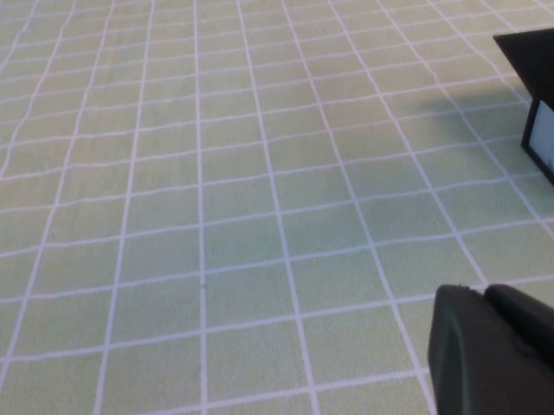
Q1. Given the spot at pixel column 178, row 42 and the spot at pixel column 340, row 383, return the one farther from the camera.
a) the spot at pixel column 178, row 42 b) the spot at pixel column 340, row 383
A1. a) the spot at pixel column 178, row 42

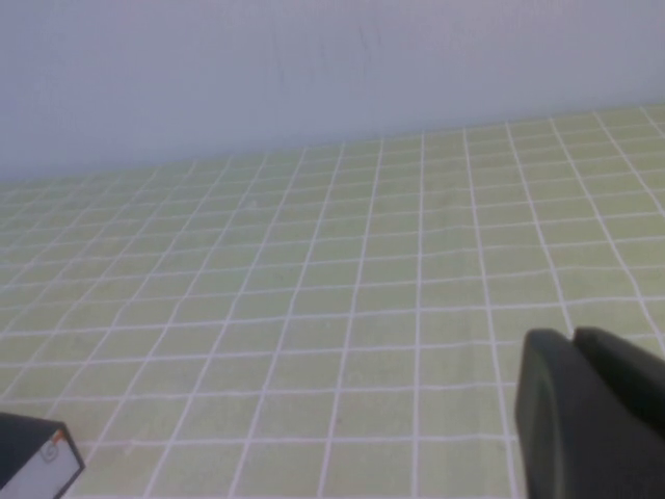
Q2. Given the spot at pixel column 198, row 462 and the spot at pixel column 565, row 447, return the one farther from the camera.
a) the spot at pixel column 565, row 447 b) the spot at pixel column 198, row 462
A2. b) the spot at pixel column 198, row 462

